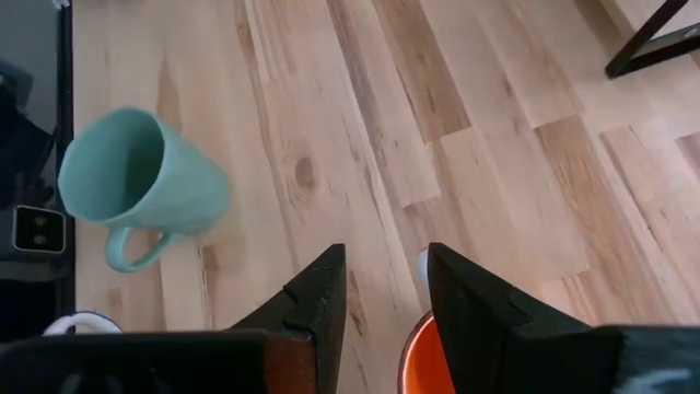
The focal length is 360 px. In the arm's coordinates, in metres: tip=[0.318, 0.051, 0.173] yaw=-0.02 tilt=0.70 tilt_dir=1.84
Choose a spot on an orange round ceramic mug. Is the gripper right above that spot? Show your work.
Orange round ceramic mug: at (423, 372)
Spot straight below the gripper: (425, 292)
Offset right in the image ~ 0.002 m
Offset up in the image ~ -0.045 m
Image right, in the arm's axes = (cos(yaw), sin(yaw)) = (cos(-0.02), sin(-0.02)) = (1.000, -0.020)
Image up, in the arm's axes = (-sin(yaw), cos(yaw)) = (0.020, 1.000)
Move = offset right * image right + offset up * image up = 0.002 * (1.000, -0.020) + (-0.045) * (0.020, 1.000) = (0.001, -0.045) m
New position = tip + move = (0.318, 0.051) + (0.001, -0.045) = (0.319, 0.006) m
Distance to move = sqrt(0.001**2 + (-0.045)**2) = 0.045 m
Lined up (within 0.02 m)? 0.045 >= 0.02, so no
